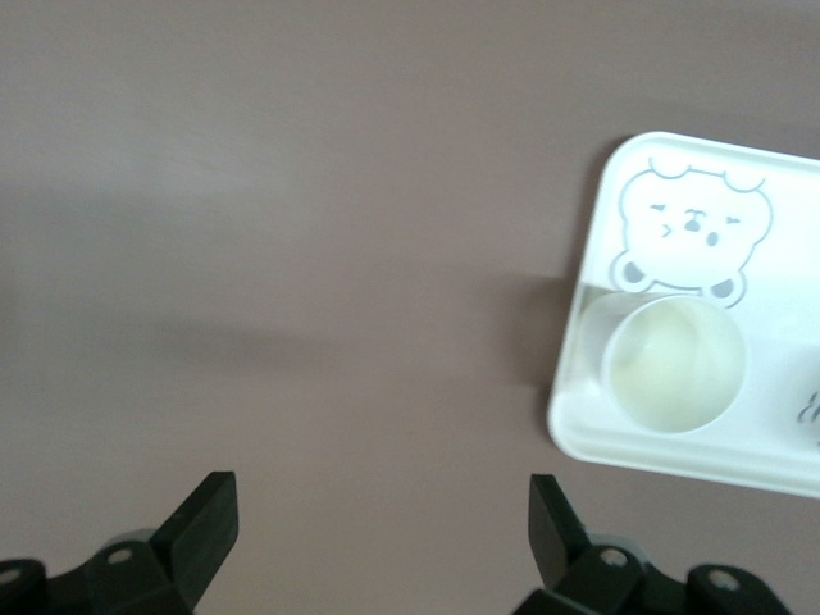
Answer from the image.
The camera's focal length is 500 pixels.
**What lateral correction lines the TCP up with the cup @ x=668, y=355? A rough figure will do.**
18 cm right

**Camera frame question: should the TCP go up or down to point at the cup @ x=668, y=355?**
Up

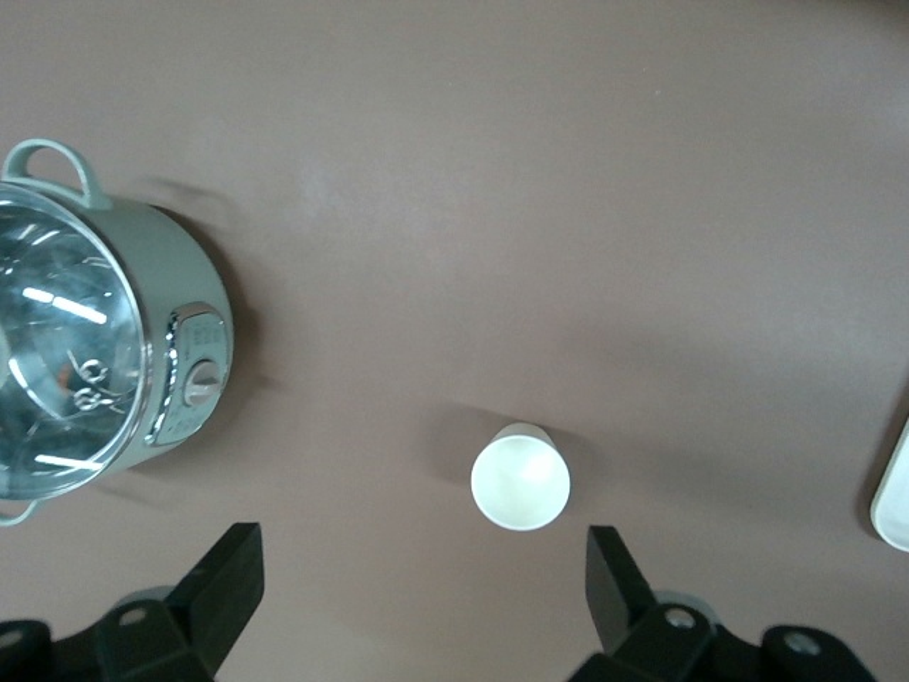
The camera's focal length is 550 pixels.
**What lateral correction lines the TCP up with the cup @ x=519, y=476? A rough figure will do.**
6 cm right

